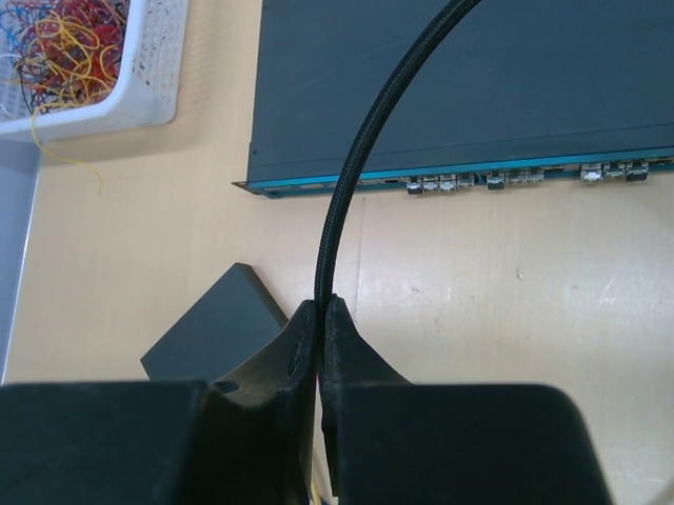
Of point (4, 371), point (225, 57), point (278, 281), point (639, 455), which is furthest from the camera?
point (4, 371)

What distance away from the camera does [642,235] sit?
0.306 m

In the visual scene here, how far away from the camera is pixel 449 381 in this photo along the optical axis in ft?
1.126

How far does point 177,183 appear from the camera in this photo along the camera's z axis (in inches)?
19.14

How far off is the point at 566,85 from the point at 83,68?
531mm

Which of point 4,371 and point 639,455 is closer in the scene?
point 639,455

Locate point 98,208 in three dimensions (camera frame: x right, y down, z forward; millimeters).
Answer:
(-310, -60, 532)

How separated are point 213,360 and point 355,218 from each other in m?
0.195

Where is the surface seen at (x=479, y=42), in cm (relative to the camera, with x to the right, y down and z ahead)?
(11.2, -17.0, 32.9)

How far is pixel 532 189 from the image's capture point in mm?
340

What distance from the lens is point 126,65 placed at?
39.5 cm

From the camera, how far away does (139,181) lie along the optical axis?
0.511 m

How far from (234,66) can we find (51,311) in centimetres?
39.4

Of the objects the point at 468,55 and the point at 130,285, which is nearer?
the point at 468,55

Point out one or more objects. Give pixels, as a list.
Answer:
- black cable (358, 168)

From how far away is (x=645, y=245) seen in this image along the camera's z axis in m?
0.305

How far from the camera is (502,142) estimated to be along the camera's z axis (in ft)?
1.023

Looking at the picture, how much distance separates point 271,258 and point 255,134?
4.83 inches
